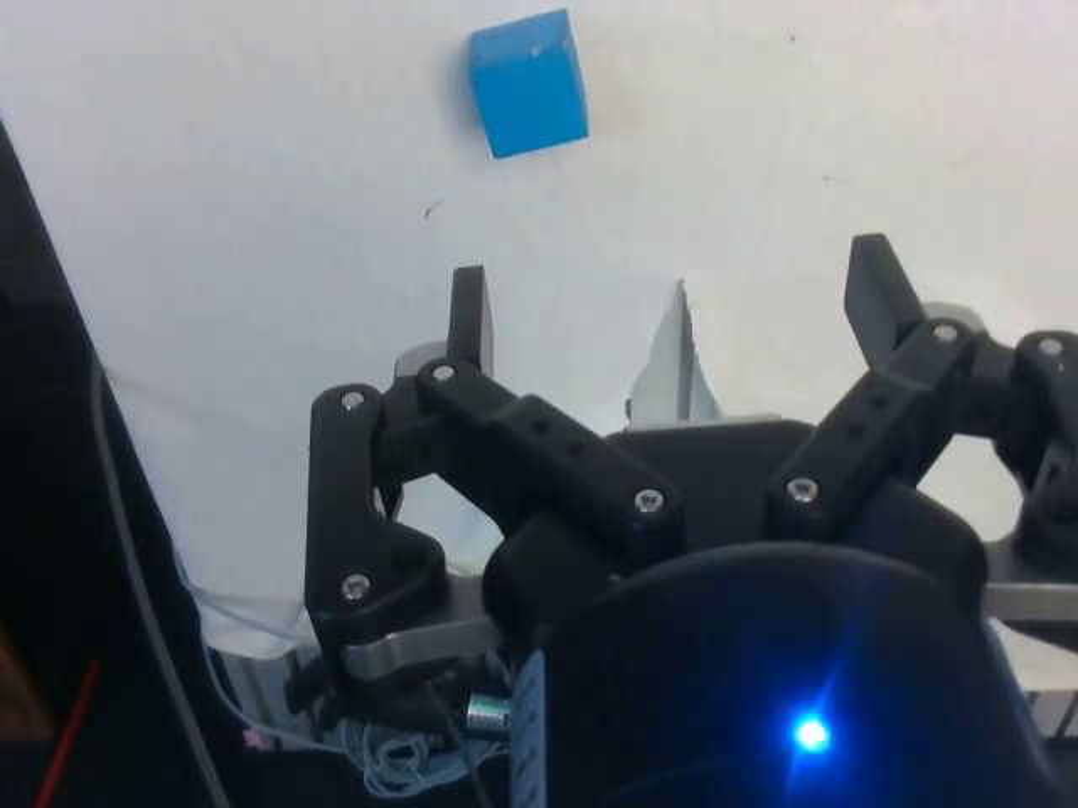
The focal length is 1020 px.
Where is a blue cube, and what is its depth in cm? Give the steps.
Pixel: (522, 63)
Edge pixels: (476, 97), (580, 71)
Apparent size = sqrt((580 - 476)^2 + (97 - 71)^2) = 107 px
True size: about 5.2 cm
Depth = focal length * true size / apparent size = 1020 * 5.2 / 107 = 49.6 cm
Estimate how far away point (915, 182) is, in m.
0.582
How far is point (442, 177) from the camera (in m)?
0.585
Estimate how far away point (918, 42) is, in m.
0.532
